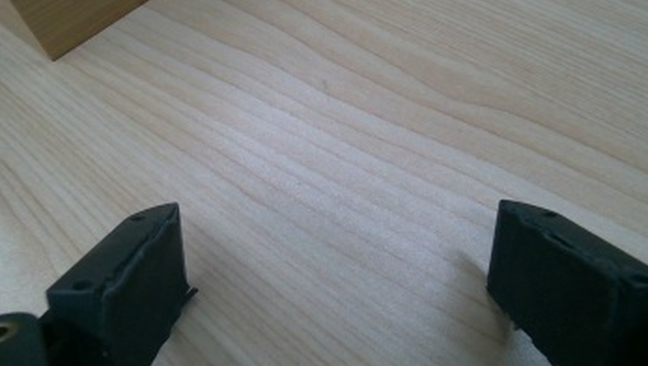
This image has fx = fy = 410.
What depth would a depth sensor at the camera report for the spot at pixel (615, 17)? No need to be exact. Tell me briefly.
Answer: Around 0.16 m.
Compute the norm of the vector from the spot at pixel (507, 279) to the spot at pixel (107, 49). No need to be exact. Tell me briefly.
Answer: Around 0.14 m.
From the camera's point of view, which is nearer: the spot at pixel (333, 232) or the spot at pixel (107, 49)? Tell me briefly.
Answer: The spot at pixel (333, 232) is closest.
